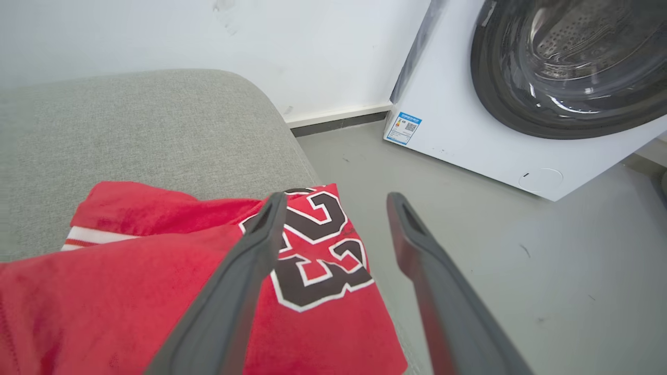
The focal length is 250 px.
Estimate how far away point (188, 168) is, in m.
0.232
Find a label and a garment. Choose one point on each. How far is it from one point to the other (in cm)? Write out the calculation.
Label: at (406, 124), depth: about 81.3 cm
Garment: at (96, 300), depth: about 12.2 cm
Gap in the image plane: about 43.9 cm
Depth gap = 81.3 - 12.2 = 69.1 cm
Total distance = sqrt(gap in the image plane^2 + depth gap^2) = sqrt(43.9^2 + 69.1^2) = 81.9 cm
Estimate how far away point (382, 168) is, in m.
0.824
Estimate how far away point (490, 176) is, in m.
0.872
